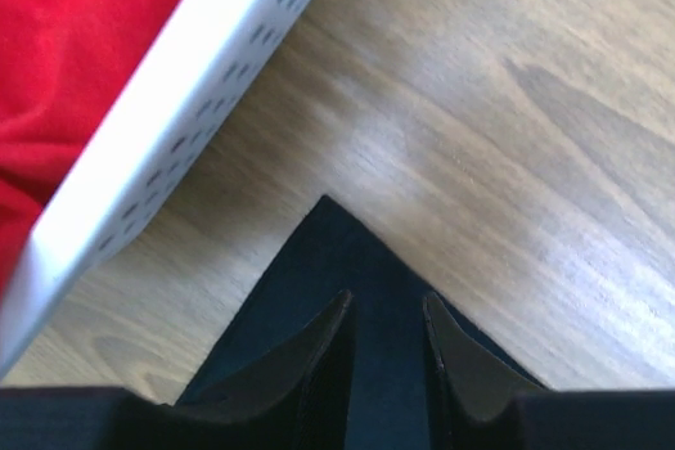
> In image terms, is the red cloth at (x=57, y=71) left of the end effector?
yes
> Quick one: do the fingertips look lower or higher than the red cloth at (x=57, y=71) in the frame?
lower
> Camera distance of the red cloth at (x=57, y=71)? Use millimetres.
89 millimetres
